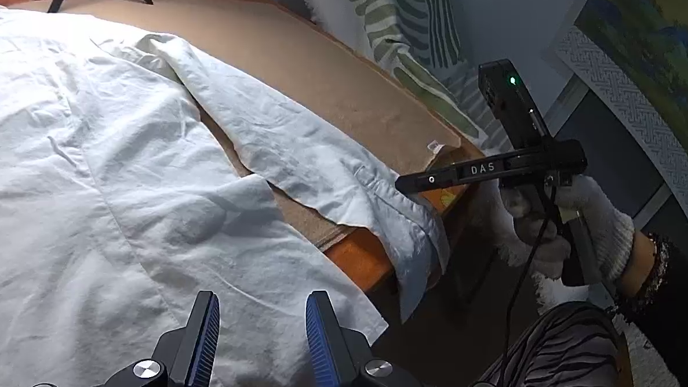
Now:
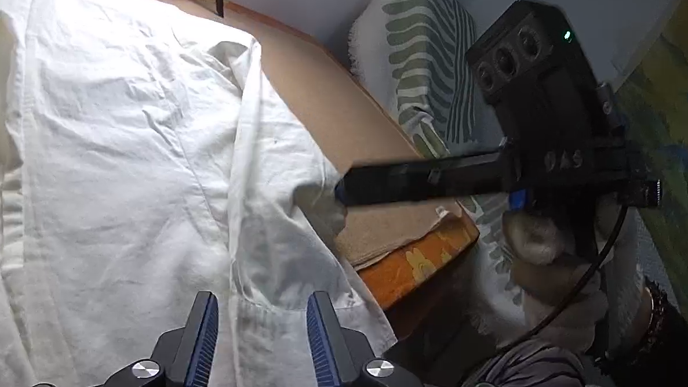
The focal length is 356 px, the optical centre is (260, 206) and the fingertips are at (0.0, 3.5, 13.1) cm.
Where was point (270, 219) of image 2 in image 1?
[196, 215]
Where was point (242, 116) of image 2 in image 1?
[164, 106]
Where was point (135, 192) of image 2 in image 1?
[35, 234]
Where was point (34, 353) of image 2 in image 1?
out of view
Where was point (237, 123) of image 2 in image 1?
[156, 115]
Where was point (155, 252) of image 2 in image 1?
[57, 297]
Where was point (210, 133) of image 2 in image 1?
[120, 138]
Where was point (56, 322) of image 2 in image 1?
out of view
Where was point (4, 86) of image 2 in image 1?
out of view
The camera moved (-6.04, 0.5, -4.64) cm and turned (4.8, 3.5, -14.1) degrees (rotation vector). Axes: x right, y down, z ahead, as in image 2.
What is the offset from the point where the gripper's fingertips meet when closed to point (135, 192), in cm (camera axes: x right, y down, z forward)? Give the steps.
Same point in image 1: (35, 234)
Lens distortion: too large to triangulate
Depth by eye ≈ 20.6 cm
Right of the camera ≈ -7.5 cm
Down from the camera ≈ -0.8 cm
From the fingertips = (right, down, depth) − fingertips = (-7.5, -0.8, 20.6) − (0.0, 3.5, 13.1) = (-7.5, -4.3, 7.5) cm
Between the fingers? no
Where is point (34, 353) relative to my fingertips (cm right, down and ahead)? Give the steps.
Same point in image 1: out of view, so can't triangulate
Depth by eye ≈ 11.8 cm
Right of the camera ≈ -9.5 cm
Down from the camera ≈ 6.1 cm
From the fingertips = (right, down, depth) − fingertips = (-9.5, 6.1, 11.8) − (0.0, 3.5, 13.1) = (-9.5, 2.6, -1.3) cm
Between the fingers? no
